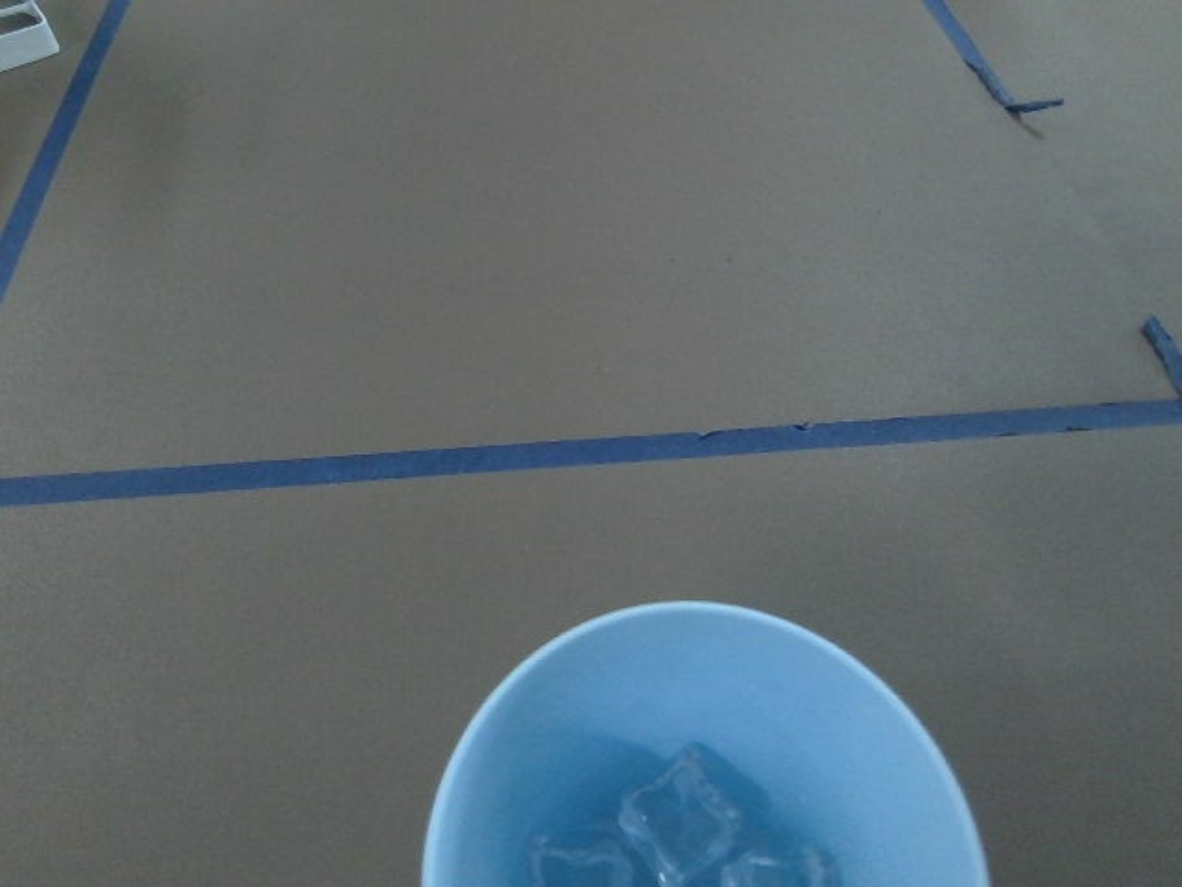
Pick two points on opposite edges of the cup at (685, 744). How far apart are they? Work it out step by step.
Real size ≈ 7.6 cm
Edges: (458, 744), (935, 744)
Size in pixels = 935 - 458 = 477 px
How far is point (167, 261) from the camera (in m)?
0.305
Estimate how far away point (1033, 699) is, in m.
0.220
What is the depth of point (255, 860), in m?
0.194
